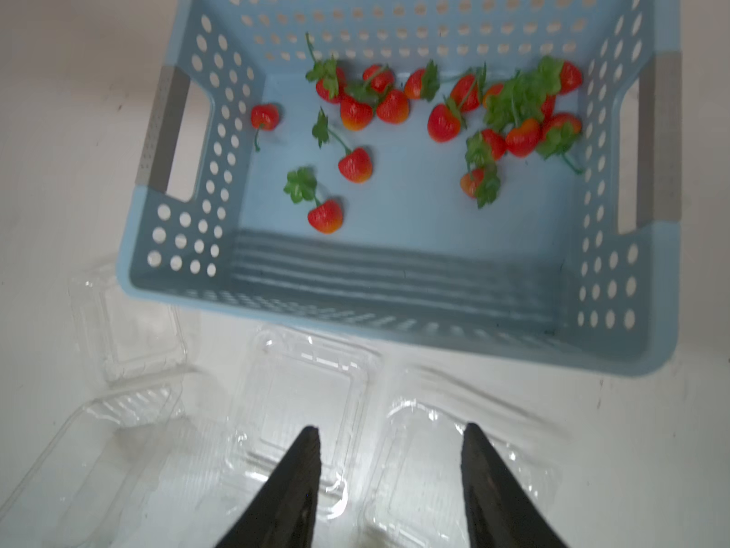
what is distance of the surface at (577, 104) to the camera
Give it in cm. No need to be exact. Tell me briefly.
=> 22 cm, roughly.
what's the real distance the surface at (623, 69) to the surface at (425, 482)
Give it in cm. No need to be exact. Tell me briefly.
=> The distance is about 27 cm.
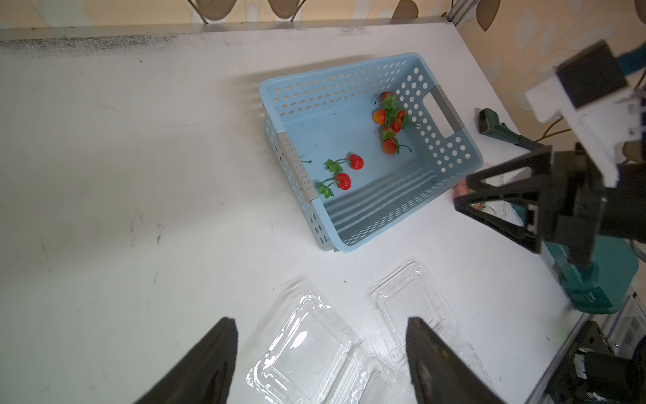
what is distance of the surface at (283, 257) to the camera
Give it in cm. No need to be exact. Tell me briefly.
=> 30 cm, roughly.
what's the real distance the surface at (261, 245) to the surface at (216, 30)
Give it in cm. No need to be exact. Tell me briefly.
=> The distance is about 35 cm.
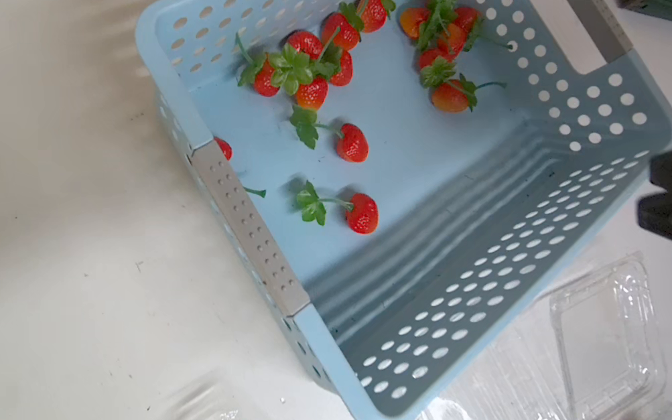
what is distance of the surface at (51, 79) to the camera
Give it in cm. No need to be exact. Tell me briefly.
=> 24 cm, roughly.
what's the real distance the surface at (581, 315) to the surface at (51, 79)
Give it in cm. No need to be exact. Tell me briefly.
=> The distance is about 40 cm.
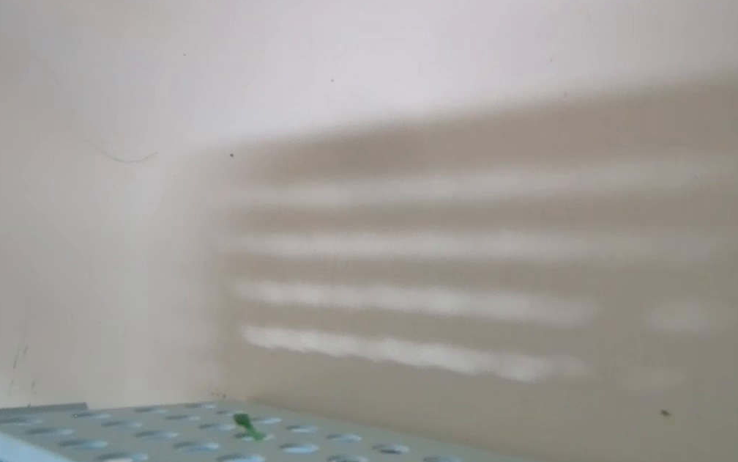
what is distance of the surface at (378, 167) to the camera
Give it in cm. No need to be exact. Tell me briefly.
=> 16 cm, roughly.
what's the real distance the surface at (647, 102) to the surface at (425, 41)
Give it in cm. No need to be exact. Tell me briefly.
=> The distance is about 7 cm.
